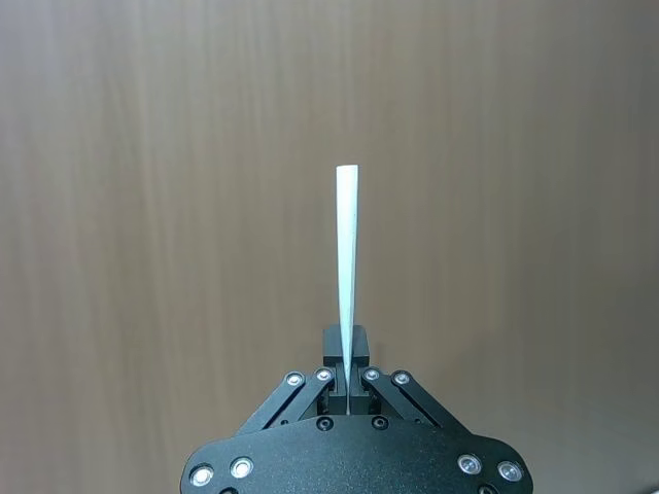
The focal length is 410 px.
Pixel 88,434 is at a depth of 281 mm.
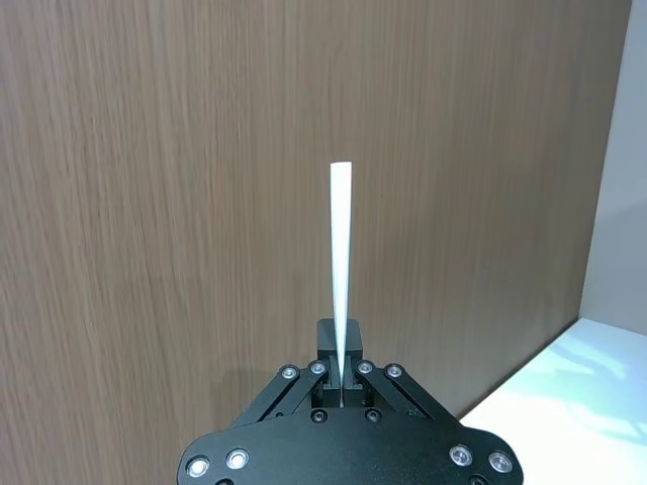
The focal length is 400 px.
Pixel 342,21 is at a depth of 251 mm.
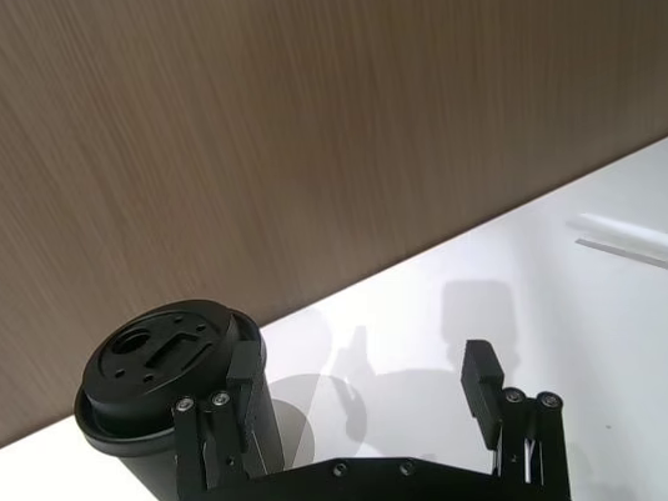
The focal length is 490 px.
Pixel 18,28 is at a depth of 273 mm.
